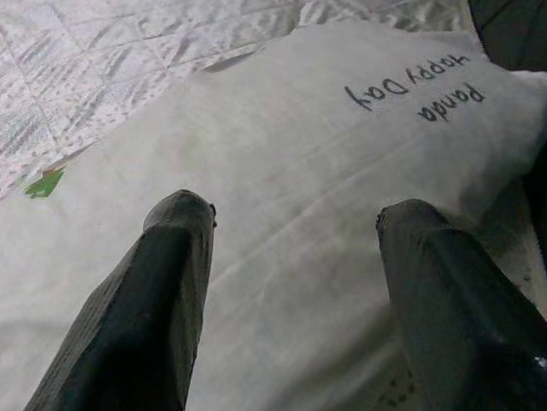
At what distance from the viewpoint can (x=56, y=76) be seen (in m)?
0.596

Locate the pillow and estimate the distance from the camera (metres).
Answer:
[341,217], 0.270 metres

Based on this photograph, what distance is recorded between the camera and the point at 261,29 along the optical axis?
0.704 metres

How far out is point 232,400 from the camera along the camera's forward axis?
0.208 meters

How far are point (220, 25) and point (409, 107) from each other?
0.486 m

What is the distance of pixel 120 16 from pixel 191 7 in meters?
0.129

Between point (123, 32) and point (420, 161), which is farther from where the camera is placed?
point (123, 32)

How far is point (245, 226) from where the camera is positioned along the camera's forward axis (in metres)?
0.255

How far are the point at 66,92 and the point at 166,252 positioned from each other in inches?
23.94

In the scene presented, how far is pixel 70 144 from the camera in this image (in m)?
0.516

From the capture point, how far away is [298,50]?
0.392 meters

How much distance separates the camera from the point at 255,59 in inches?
15.40

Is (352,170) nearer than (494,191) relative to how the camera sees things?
Yes

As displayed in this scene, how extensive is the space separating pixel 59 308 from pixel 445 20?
792 mm

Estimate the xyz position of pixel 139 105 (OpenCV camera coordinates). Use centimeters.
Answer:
(-19.4, -14.5, 56.9)

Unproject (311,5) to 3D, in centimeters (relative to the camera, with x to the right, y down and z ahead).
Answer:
(7.4, -38.7, 76.2)

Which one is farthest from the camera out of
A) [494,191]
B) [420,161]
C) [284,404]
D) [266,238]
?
[494,191]

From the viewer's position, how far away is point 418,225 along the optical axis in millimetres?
83
